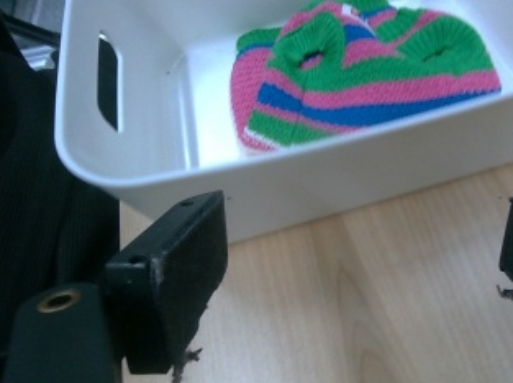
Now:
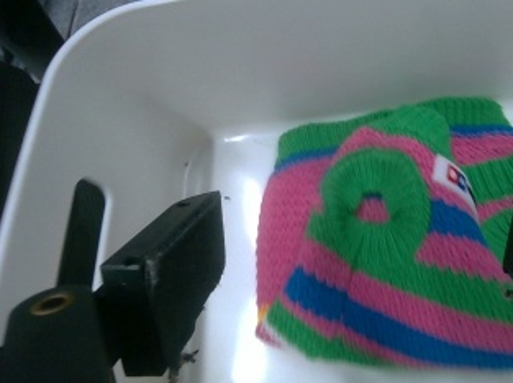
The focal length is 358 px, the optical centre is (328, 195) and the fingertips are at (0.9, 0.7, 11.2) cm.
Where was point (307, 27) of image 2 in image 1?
out of view
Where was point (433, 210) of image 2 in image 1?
[346, 31]
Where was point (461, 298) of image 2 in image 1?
[377, 75]
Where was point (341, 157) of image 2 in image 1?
[283, 36]
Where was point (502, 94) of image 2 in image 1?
out of view
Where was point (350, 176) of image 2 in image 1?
[291, 46]
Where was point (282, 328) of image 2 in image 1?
[259, 126]
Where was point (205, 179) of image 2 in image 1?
[184, 80]
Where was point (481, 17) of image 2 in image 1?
out of view
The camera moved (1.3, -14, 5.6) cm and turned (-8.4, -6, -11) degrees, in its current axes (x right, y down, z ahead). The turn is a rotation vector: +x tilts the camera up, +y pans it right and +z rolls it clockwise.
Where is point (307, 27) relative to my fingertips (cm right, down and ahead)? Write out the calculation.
Match in image 1: out of view, so can't triangulate
Estimated depth: about 16.2 cm
Right of the camera = (x - centre x) * depth / focal length = (307 - 328) * 16.2 / 358 = -1.0 cm
Down from the camera = (y - centre y) * depth / focal length = (27 - 195) * 16.2 / 358 = -7.6 cm
From the fingertips = (right, down, depth) - fingertips = (-1.0, -7.6, 16.2) - (0.9, 0.7, 11.2) = (-1.9, -8.3, 5.0) cm
Between the fingers? no
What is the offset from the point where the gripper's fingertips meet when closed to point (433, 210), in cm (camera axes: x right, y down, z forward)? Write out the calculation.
Match in image 1: (346, 31)
Lens distortion: small
With the camera's turn undone = (346, 31) rotated by (8.4, 6, 11) degrees = (427, -30)
Parallax in y = -30 - 210 = -240 px
Pixels from centre = -30 - 195 = -225 px
Depth = (focal length * move down - pixels from centre * move ahead) / parallax = (358 * (-14) - (-225) * 5.6) / (-240) = (-5012 - (-1260)) / (-240) = -3752 / (-240) = 15.6 cm
Right of the camera = (x - centre x) * depth / focal length = (433 - 328) * 15.6 / 358 = 4.6 cm
Down from the camera = (y - centre y) * depth / focal length = (210 - 195) * 15.6 / 358 = 0.7 cm
From the fingertips = (right, down, depth) - fingertips = (4.6, 0.7, 15.6) - (0.9, 0.7, 11.2) = (3.7, 0.0, 4.4) cm
Between the fingers? no
